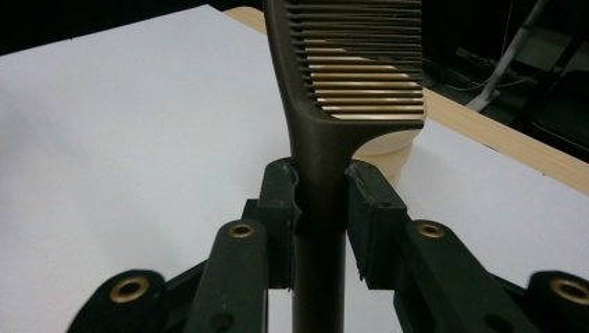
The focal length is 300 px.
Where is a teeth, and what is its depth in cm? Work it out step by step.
Location: (356, 39)
Endpoints: (299, 59), (420, 59)
Size in pixels = 420 - 299 = 121 px
Actual size ≈ 3.7 cm
Depth = focal length * actual size / size in pixels = 300 * 3.7 / 121 = 9.2 cm
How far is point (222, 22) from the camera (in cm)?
53.0
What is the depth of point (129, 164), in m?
0.30
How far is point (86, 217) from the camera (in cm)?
25.4
